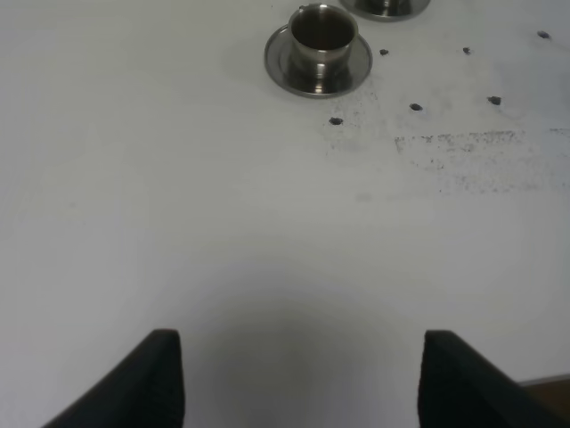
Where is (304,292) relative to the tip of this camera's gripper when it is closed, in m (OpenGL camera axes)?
(0.006, -0.021, -0.241)

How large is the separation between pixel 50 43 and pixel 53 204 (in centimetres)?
17.1

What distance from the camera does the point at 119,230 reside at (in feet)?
1.25

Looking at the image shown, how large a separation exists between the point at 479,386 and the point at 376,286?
0.912ft

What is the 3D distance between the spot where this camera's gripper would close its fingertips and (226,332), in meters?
0.23

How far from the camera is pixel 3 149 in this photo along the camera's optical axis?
1.353 feet

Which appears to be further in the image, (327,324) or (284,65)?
(284,65)

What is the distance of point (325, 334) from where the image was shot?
1.147ft

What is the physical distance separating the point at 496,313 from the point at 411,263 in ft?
0.21

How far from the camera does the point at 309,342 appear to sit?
1.136ft

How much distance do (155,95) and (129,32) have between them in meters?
0.08

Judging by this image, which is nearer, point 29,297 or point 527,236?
point 29,297

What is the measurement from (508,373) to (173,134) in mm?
296

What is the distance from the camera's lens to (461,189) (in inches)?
16.44

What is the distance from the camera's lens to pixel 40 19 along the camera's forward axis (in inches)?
19.32

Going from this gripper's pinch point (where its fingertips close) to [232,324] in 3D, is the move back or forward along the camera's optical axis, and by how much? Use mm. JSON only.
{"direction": "forward", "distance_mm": 226}

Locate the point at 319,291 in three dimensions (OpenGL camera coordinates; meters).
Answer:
(0.020, -0.050, -0.365)

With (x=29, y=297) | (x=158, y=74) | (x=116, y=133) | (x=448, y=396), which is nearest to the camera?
(x=448, y=396)

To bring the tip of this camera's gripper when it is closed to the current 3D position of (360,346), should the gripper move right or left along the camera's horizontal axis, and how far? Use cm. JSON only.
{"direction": "right", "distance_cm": 4.2}

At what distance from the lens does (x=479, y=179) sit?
423 mm

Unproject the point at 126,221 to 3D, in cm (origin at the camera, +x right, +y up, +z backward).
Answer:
(-11.6, -0.3, -38.5)

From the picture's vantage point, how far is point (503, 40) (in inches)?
20.15

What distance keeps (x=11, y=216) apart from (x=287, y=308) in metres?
0.20

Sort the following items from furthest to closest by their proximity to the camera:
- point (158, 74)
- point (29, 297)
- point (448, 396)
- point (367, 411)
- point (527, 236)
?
point (158, 74), point (527, 236), point (29, 297), point (367, 411), point (448, 396)

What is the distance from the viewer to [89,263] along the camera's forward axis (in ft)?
1.20

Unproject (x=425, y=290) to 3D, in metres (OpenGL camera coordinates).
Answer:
(0.093, -0.050, -0.371)

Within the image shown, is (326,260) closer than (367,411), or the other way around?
(367,411)
